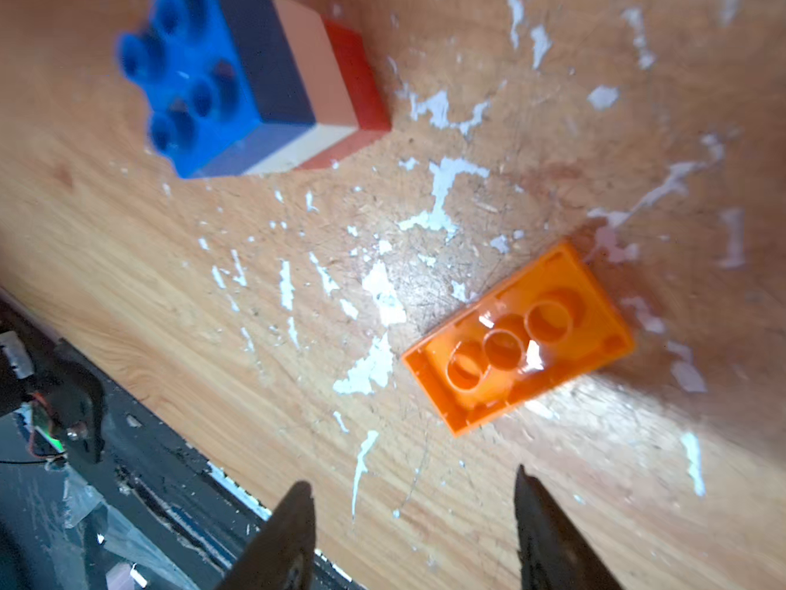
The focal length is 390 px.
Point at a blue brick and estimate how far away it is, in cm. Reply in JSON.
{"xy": [207, 57], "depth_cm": 8.1}
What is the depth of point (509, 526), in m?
0.15
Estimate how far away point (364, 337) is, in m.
0.16
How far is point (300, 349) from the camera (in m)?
0.17
